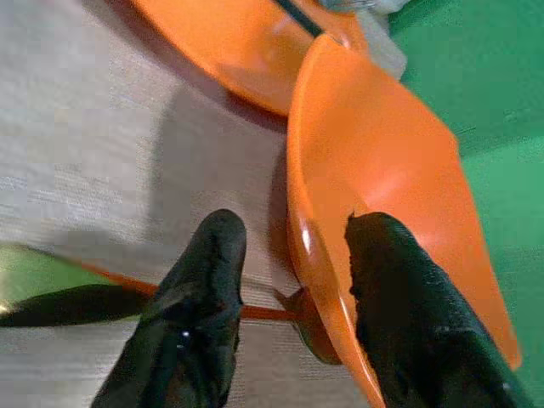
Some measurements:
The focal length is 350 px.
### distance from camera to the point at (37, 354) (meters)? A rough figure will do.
0.09 meters.

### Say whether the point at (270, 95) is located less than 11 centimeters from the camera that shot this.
No.

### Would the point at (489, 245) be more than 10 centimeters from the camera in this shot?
Yes.

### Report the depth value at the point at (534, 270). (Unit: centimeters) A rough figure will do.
22 centimeters.

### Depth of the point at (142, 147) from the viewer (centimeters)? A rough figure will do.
13 centimeters.

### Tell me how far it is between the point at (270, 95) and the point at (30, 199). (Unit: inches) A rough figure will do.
4 inches.

